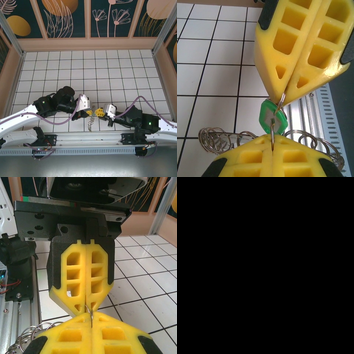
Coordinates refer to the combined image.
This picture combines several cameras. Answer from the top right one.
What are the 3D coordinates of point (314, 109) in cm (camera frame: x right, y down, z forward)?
(11.9, 5.1, 35.1)

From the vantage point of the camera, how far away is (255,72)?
0.40 metres

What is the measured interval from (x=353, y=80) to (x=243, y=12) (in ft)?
1.44

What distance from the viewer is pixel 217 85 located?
374 mm

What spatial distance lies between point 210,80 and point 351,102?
36.8 cm

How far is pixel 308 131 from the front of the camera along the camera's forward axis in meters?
0.32

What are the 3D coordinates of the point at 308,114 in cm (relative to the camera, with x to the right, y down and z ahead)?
(10.3, 6.1, 34.4)

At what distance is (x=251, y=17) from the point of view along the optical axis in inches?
20.83

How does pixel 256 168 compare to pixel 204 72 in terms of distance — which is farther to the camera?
pixel 204 72

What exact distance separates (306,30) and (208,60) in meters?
0.39

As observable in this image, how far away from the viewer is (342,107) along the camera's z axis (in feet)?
1.17

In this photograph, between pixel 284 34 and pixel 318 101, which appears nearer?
pixel 284 34

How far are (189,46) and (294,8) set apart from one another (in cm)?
45.0

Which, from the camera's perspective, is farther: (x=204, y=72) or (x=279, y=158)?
(x=204, y=72)

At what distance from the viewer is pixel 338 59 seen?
0.233 feet

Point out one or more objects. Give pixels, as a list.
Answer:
- light-green key (270, 117)
- keyring (216, 138)

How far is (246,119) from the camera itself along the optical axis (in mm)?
331

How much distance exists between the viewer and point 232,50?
1.447ft
